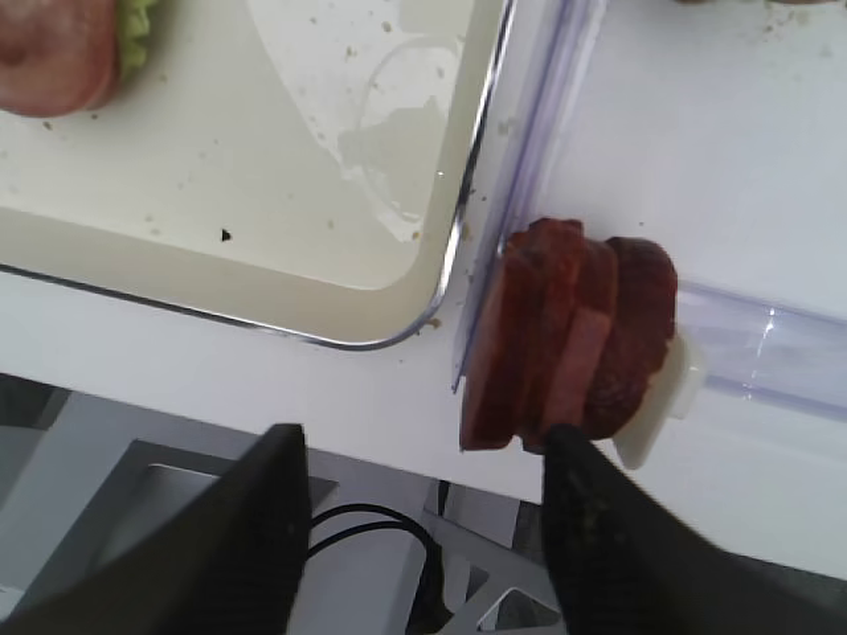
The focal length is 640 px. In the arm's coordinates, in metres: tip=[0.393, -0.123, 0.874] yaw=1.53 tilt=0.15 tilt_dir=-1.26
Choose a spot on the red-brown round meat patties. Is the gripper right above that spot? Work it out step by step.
Red-brown round meat patties: at (569, 339)
Spot straight below the gripper: (468, 265)
Error right in the picture ≈ 0.029 m
Error up in the picture ≈ 0.005 m (measured parallel to the ground, though from here the point appears below the landing spot)
Picture right, in the arm's axes = (cos(yaw), sin(yaw)) = (cos(1.53), sin(1.53)) = (0.041, 0.999)
Picture up, in the arm's axes = (-sin(yaw), cos(yaw)) = (-0.999, 0.041)
Move = error right · picture right + error up · picture up = 0.029 · (0.041, 0.999) + 0.005 · (-0.999, 0.041) = (-0.004, 0.029) m
Target = tip + move = (0.393, -0.123) + (-0.004, 0.029) = (0.389, -0.094) m
Length of the move = √((-0.004)² + 0.029²) = 0.029 m
Lined up (within 0.02 m)? 0.029 ≥ 0.02, so no
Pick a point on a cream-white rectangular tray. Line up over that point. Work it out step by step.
Cream-white rectangular tray: at (264, 285)
Spot straight below the gripper: (468, 265)
Error right in the picture ≈ -0.067 m
Error up in the picture ≈ -0.008 m
Picture right, in the arm's axes = (cos(yaw), sin(yaw)) = (cos(1.53), sin(1.53)) = (0.041, 0.999)
Picture up, in the arm's axes = (-sin(yaw), cos(yaw)) = (-0.999, 0.041)
Move = error right · picture right + error up · picture up = -0.067 · (0.041, 0.999) + (-0.008) · (-0.999, 0.041) = (0.005, -0.067) m
Target = tip + move = (0.393, -0.123) + (0.005, -0.067) = (0.398, -0.190) m
Length of the move = √(0.005² + (-0.067)²) = 0.067 m
Already lined up (within 0.02 m)? 0.067 ≥ 0.02, so no
